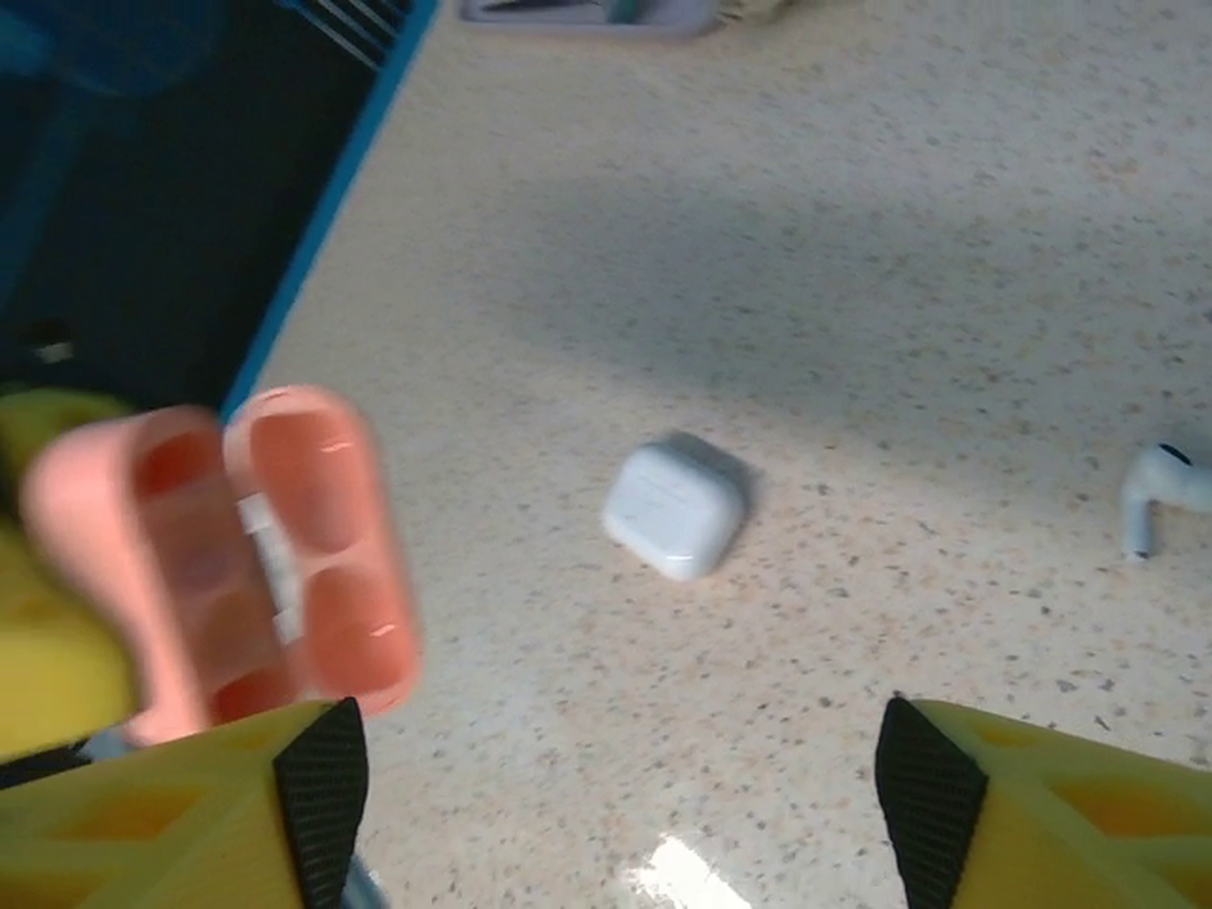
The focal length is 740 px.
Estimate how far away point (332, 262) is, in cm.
61.0
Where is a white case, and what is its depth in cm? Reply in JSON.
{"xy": [673, 502], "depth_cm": 28.5}
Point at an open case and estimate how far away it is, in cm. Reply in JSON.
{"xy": [245, 559], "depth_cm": 11.8}
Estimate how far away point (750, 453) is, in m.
0.295
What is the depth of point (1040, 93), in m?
0.264
